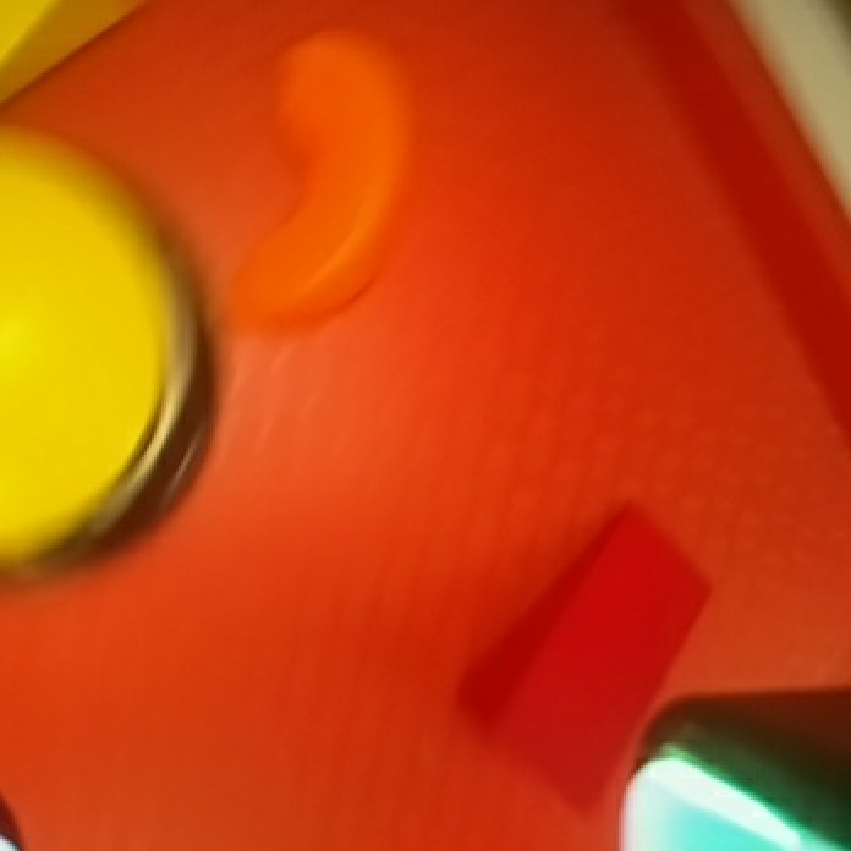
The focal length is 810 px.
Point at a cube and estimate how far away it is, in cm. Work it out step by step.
Position in the image: (590, 649)
Endpoints: (514, 757), (679, 550)
Apparent size = √((679 − 514)² + (757 − 550)²) = 265 px
Real size ≈ 6.1 cm
Distance = focal length × real size / apparent size = 810 × 6.1 / 265 = 18.6 cm
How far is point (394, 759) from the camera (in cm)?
18.8
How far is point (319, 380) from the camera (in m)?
0.182
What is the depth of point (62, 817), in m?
0.180
